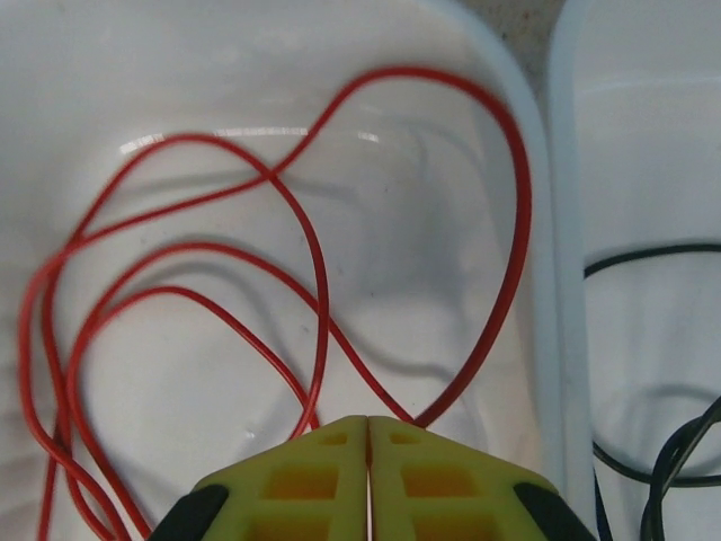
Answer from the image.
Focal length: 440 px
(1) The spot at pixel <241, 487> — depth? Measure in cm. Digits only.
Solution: 6.4
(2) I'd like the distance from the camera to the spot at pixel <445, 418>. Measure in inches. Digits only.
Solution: 5.8
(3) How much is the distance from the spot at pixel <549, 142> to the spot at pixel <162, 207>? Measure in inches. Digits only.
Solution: 5.2
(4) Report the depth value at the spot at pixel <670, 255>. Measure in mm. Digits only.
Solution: 154
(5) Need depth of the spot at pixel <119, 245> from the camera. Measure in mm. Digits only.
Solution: 161
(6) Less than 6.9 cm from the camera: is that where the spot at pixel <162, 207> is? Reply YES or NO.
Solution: NO
